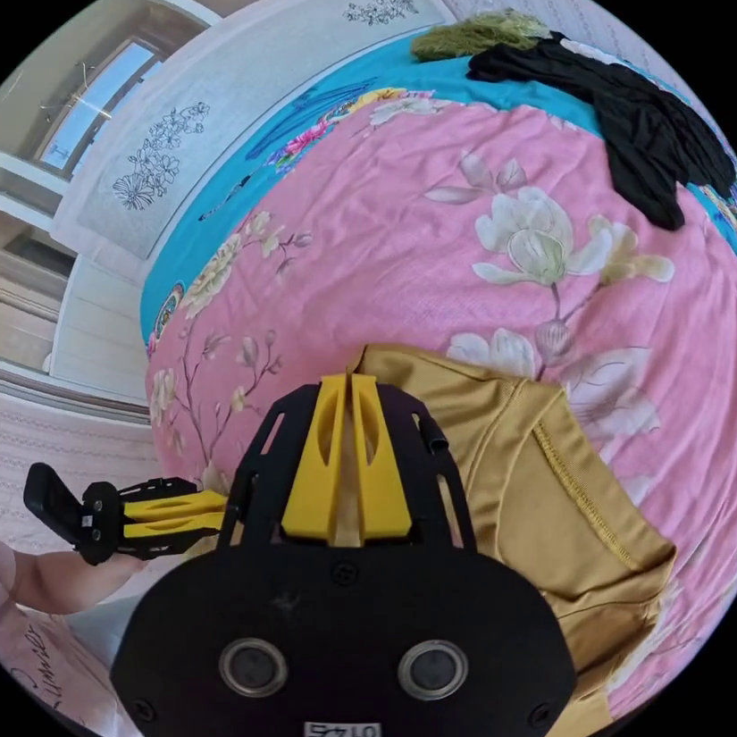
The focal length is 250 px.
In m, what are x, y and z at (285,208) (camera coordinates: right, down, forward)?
(-0.113, -0.227, 0.303)

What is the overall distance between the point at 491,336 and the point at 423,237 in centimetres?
9.5

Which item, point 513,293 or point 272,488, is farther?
point 513,293

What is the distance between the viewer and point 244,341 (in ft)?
0.825

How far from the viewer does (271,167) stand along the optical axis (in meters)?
0.411

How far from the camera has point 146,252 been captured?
570mm

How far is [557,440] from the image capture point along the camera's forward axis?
119 millimetres

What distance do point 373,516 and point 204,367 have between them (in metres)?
0.305

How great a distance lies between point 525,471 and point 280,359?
0.206 meters

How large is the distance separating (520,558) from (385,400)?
13.1 cm

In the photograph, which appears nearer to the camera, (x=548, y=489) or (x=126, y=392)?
(x=548, y=489)

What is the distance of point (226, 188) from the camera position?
0.498 meters

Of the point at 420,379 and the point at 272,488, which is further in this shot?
the point at 420,379

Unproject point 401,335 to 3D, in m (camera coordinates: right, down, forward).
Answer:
(0.023, -0.023, 0.176)

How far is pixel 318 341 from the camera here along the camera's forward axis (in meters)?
0.205

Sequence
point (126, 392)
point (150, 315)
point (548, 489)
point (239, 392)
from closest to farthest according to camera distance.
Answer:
point (548, 489) < point (239, 392) < point (150, 315) < point (126, 392)

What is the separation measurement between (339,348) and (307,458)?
128 millimetres

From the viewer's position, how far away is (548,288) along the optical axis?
0.139 meters

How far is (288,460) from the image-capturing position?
73 millimetres

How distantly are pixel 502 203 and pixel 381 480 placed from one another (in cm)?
20.8

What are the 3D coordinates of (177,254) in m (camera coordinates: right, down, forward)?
(-0.515, -0.321, 0.524)

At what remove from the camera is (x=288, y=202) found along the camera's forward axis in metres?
0.305

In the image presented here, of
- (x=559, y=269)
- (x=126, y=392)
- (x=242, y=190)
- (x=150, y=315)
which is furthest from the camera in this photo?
(x=126, y=392)
